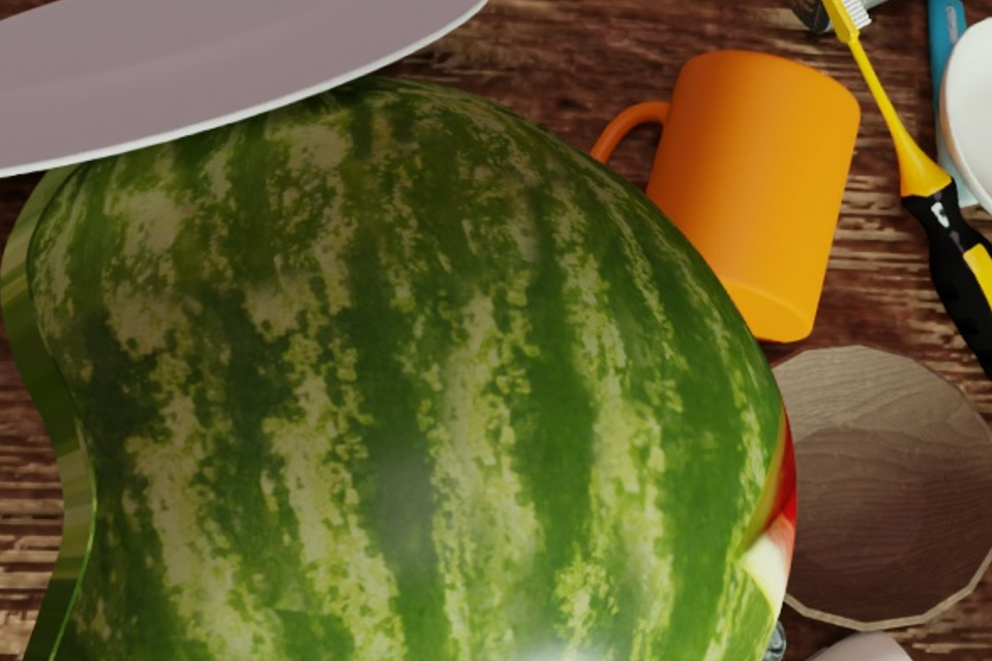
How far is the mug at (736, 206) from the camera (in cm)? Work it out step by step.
Edges: (617, 114), (812, 331)
Actual span ≈ 11.9 cm
Span in the image = √((812 - 617)² + (331 - 114)²) = 292 px
Focal length ≈ 1550 px
Depth = focal length · actual span / span in the image = 1550 · 11.9 / 292 = 63.2 cm
